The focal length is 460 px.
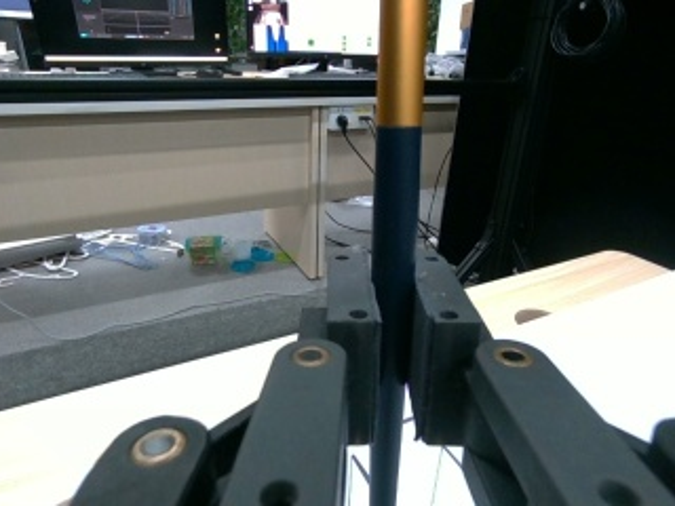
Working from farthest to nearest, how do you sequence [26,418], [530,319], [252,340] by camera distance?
1. [252,340]
2. [530,319]
3. [26,418]

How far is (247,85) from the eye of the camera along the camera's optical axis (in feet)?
3.35

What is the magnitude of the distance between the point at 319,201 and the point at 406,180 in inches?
64.76

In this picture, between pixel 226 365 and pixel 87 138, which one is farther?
pixel 87 138

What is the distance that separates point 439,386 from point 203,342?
1.56 metres

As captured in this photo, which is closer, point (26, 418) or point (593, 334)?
point (26, 418)

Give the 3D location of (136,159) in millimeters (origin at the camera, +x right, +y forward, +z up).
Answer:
(-621, 1412, 290)

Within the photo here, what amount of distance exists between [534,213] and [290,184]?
0.84 metres

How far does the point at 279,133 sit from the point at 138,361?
34.28 inches

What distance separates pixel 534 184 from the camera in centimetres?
140.8

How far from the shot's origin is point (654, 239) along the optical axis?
1.12 meters

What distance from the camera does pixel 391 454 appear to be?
0.11 metres

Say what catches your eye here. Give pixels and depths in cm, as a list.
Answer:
- thin stick (395, 211): 9.0 cm

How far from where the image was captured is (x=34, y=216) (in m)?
1.37

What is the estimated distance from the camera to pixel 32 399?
1.29 metres

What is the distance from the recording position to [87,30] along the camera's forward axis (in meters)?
1.54

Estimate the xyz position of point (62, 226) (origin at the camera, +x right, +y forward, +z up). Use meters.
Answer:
(-0.851, 1.415, 0.082)

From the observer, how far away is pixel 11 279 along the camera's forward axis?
186.2 centimetres
